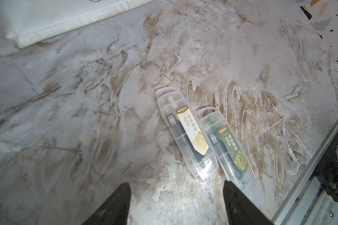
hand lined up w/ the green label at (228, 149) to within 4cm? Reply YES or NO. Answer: NO
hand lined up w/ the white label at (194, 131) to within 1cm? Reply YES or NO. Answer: NO
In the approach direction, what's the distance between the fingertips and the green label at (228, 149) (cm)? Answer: 9.0cm
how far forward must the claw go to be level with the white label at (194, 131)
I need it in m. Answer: 0.094m
